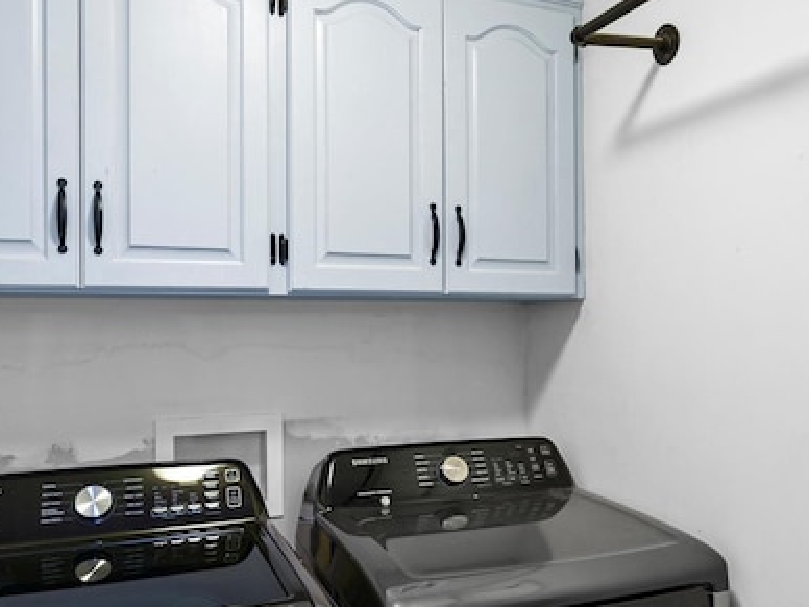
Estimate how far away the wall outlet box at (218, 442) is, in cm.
199.4
